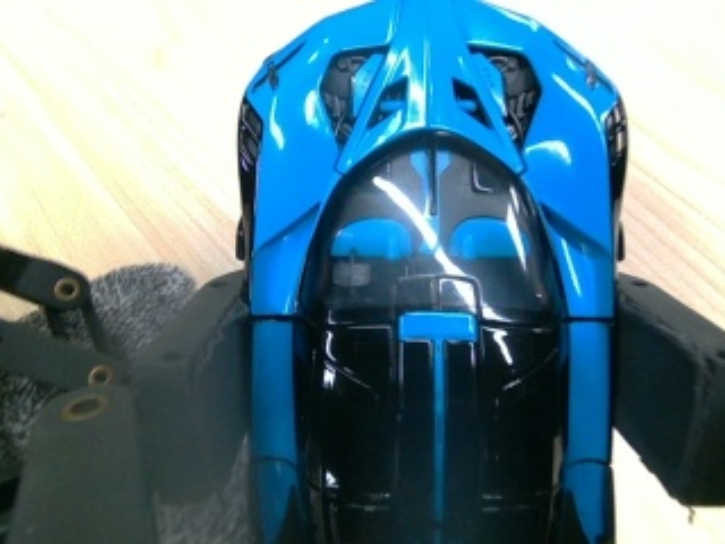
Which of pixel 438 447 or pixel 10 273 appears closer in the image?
pixel 438 447

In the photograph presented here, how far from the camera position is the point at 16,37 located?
0.794 feet

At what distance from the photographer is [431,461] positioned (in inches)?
2.86

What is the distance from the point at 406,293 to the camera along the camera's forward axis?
0.073 metres

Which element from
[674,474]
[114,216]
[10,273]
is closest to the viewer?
[674,474]

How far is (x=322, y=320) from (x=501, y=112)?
1.69 inches

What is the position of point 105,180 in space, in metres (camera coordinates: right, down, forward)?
(-0.109, -0.039, 0.211)

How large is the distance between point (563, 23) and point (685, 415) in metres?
0.204

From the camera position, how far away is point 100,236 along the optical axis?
20.2cm

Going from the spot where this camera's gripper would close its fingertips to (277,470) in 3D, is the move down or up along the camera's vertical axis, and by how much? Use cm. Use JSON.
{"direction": "down", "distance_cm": 2.5}

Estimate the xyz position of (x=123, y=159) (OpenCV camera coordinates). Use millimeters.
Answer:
(-102, -48, 213)

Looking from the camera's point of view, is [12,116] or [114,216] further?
[12,116]

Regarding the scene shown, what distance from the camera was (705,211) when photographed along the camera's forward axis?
181 mm

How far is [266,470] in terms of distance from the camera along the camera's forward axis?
0.255 feet

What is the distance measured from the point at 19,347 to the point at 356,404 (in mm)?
82

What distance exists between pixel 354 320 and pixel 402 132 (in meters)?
0.030

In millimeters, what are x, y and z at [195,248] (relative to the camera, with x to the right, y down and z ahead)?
(-65, -9, 196)

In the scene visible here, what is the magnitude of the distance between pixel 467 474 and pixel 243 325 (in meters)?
0.041

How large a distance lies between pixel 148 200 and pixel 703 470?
20.3cm

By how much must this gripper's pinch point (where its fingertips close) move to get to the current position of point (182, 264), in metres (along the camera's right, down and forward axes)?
(-0.083, -0.010, 0.082)

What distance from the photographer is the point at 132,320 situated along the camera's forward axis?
137mm

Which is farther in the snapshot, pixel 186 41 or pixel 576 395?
pixel 186 41

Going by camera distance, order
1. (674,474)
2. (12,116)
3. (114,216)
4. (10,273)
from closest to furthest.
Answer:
(674,474) → (10,273) → (114,216) → (12,116)

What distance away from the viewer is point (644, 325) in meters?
0.073

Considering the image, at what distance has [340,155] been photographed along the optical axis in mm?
77

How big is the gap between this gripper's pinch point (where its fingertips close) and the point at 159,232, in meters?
0.130

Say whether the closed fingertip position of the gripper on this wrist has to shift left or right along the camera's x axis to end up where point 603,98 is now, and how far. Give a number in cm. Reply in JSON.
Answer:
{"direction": "right", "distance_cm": 2.6}
